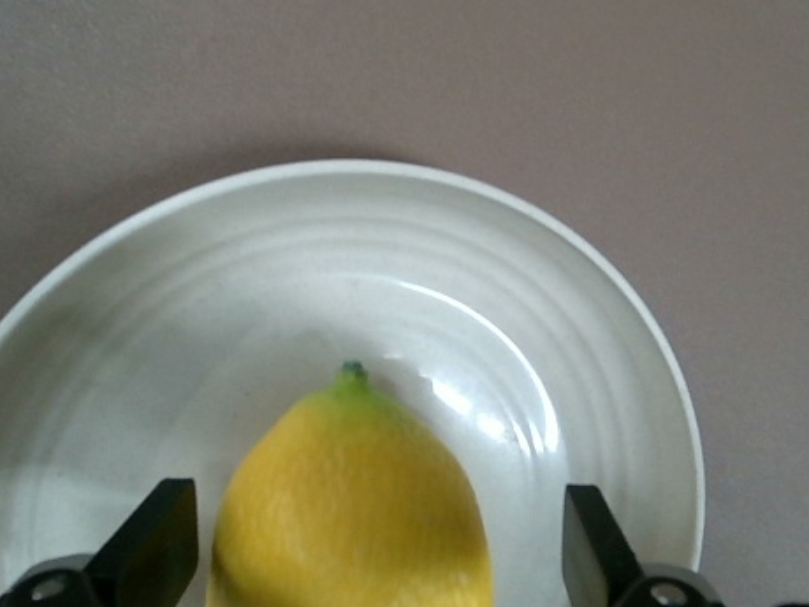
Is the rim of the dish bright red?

No, the rim of the dish is white.

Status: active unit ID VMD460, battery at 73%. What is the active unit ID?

VMD460

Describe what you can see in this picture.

A yellow lemon with a greenish stem end sits in a pale round dish on a plain brownish-grey surface, with two dark gripper fingers at the bottom edge.

Please estimate the fingertips' distance from the lemon at (350, 549). [centimeters] No need to be exact. Leave out the unit.

3

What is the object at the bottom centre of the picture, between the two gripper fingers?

A lemon

